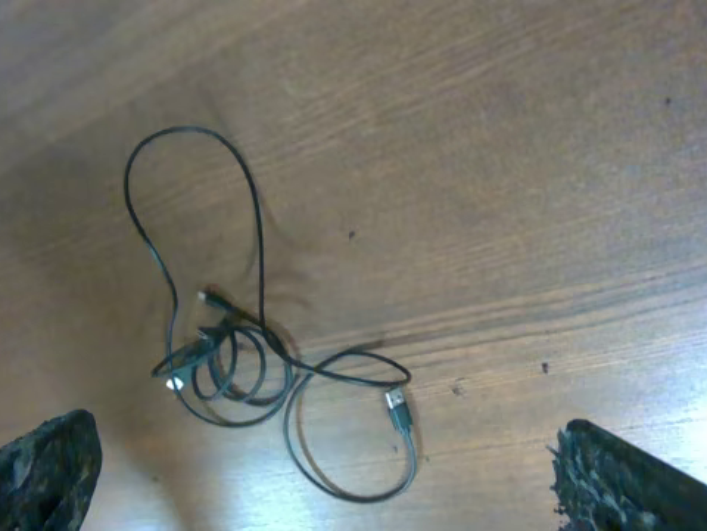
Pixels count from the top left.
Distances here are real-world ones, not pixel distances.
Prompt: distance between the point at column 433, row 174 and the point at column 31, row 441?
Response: Straight line: 11.5 in.

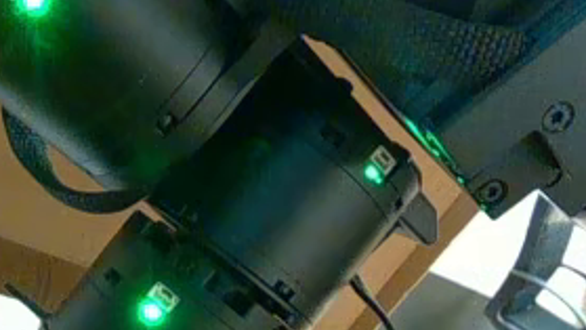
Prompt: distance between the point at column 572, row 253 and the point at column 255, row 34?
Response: Straight line: 114.2 in.

